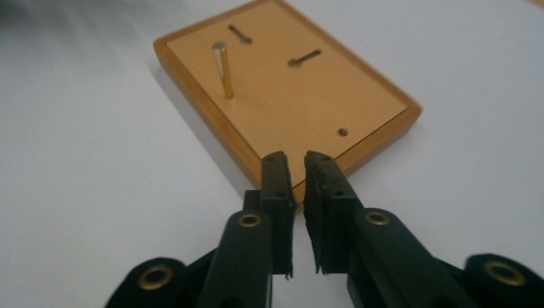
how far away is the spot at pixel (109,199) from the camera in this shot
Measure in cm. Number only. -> 17.1
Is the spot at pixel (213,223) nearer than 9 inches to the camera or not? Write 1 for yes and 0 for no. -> 1
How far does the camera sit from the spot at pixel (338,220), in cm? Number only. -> 7.5
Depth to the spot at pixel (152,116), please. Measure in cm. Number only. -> 20.4
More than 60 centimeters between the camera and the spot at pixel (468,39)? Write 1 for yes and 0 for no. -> 0
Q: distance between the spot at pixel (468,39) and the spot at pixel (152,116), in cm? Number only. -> 28.9
